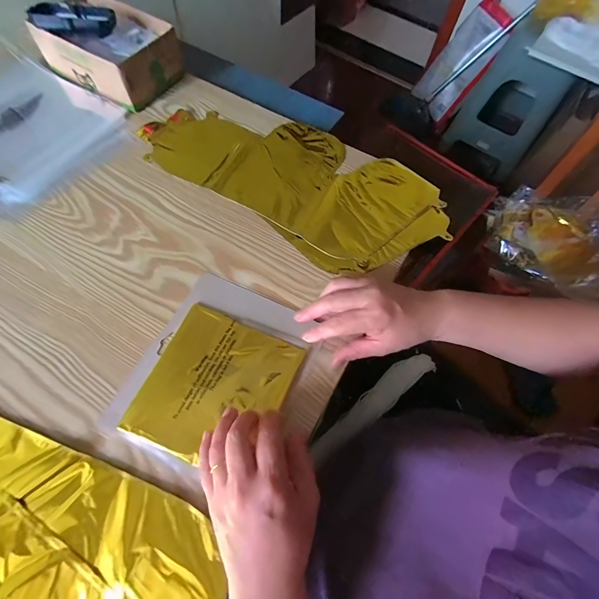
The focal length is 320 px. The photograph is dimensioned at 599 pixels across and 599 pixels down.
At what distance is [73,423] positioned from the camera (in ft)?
1.018

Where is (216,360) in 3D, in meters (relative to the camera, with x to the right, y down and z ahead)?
(-0.087, 0.064, 0.337)

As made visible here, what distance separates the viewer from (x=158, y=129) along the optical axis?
495mm

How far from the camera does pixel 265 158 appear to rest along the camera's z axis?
1.567 ft

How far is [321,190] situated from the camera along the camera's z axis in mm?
458

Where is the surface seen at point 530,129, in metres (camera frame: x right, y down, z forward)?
(1.074, -0.794, 1.506)

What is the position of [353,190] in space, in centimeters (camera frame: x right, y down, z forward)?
(7.8, -15.6, 46.4)

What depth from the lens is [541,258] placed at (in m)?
0.707

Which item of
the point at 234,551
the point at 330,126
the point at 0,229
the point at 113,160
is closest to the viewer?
the point at 234,551

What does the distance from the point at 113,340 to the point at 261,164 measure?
308mm

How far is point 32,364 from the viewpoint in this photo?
0.335 m

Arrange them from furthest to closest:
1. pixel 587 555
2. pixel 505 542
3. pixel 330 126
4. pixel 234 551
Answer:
pixel 330 126, pixel 234 551, pixel 505 542, pixel 587 555

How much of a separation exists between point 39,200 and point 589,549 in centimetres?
61.4

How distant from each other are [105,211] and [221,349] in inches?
10.07

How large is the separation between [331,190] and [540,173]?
1762mm

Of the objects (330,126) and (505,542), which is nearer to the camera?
(505,542)

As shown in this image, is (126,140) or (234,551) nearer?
(234,551)

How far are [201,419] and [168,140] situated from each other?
406 mm

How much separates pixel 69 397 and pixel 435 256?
2.333ft

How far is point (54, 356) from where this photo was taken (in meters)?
0.342

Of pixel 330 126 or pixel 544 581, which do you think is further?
pixel 330 126

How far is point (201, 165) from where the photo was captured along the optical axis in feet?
1.540

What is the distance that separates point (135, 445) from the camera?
0.304 metres
